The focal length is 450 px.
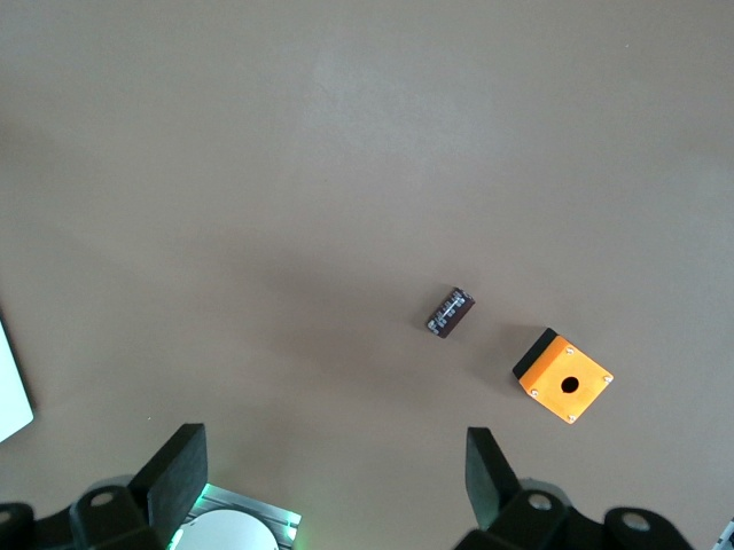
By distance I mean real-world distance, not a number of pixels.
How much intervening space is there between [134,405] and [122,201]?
0.282 meters

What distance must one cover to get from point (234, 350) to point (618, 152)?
0.545 metres

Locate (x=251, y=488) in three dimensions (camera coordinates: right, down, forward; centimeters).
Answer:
(-17.2, 30.8, 64.1)

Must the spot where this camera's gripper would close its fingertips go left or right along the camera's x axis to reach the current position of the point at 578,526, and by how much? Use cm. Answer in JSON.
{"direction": "right", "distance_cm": 6.0}

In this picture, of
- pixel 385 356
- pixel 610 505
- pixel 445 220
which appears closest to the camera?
pixel 445 220

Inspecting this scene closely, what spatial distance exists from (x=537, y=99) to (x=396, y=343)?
1.133ft

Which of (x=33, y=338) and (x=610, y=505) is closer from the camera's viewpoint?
(x=33, y=338)

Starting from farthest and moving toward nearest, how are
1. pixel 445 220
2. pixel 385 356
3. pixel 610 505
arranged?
pixel 610 505 → pixel 385 356 → pixel 445 220

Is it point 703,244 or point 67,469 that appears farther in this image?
point 67,469

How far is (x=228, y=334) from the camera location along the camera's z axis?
589mm

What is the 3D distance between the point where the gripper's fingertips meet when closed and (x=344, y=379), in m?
0.445

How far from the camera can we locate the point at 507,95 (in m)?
0.518

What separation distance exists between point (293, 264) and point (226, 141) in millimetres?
169

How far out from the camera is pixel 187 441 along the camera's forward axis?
135mm

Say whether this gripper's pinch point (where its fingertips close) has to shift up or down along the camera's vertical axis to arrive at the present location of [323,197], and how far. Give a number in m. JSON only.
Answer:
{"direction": "up", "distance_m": 0.157}

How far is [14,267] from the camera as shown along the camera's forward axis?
22.58 inches

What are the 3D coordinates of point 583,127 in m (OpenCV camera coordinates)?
(0.254, -0.178, 0.525)

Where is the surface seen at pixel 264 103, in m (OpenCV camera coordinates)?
(-0.125, -0.206, 0.525)

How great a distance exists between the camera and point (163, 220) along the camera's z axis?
55.8 centimetres

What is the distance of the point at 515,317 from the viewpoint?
0.578 m

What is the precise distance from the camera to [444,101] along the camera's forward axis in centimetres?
52.1

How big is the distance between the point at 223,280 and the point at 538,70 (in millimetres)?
461

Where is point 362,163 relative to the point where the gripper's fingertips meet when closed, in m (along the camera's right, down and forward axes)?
(0.002, -0.197, 0.374)

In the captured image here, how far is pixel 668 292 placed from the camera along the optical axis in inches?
22.33

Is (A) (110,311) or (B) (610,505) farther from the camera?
(B) (610,505)

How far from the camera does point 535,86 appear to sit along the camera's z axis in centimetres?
51.5

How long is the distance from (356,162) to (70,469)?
600 mm
